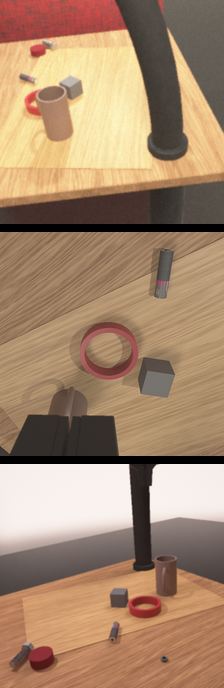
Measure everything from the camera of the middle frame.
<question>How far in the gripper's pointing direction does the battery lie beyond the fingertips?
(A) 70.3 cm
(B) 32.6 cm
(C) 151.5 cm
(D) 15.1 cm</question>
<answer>B</answer>
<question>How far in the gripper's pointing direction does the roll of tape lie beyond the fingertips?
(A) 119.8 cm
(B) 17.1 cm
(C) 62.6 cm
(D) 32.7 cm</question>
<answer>D</answer>
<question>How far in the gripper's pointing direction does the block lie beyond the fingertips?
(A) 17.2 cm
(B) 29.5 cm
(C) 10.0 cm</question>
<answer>B</answer>
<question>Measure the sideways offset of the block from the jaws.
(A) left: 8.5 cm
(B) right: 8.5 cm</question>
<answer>B</answer>
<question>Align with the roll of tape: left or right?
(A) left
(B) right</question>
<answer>B</answer>
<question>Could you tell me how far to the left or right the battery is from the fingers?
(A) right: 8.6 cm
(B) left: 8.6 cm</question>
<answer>A</answer>
